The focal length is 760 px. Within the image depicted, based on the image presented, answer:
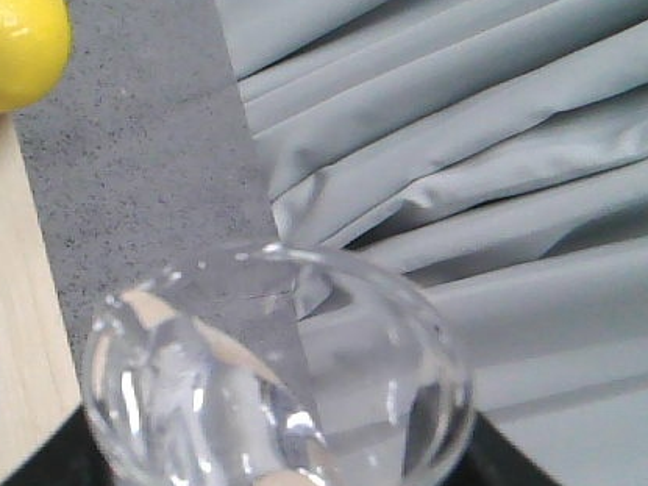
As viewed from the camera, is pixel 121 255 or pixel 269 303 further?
pixel 121 255

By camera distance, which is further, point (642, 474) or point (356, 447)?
point (642, 474)

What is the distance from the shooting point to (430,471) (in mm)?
94

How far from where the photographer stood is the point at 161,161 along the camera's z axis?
1.778 feet

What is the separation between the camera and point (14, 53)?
30.7cm

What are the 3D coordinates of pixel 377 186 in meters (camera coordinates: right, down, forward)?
(0.045, -0.047, 0.647)

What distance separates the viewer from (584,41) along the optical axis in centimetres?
60.6

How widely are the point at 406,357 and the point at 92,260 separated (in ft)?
1.175

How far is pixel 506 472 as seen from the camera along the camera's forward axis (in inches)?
3.57

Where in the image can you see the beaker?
(275,425)

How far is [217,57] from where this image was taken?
2.251 ft

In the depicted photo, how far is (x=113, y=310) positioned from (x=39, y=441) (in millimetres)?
266

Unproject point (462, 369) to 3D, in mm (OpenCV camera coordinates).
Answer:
(19, 18, 109)

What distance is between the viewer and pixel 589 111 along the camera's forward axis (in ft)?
1.977

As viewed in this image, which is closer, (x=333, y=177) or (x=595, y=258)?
(x=595, y=258)

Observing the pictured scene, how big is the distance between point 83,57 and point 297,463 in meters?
0.430

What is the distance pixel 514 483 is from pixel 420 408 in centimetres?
2.2

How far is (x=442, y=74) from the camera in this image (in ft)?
2.068
